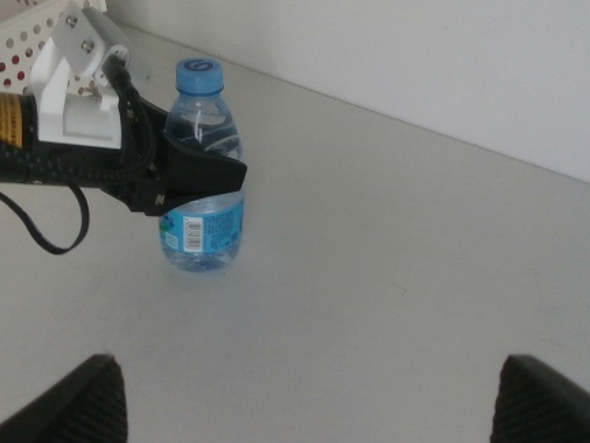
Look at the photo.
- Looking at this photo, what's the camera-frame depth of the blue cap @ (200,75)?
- 0.396 metres
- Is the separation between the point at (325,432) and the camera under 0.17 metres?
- no
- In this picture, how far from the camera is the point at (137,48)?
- 0.802 metres
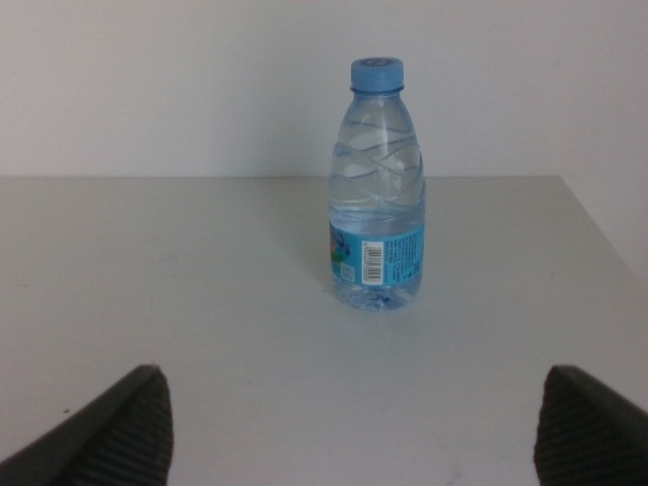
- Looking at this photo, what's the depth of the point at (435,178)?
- 0.630 metres
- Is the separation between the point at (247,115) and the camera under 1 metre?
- yes
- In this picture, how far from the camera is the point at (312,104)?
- 0.594 metres
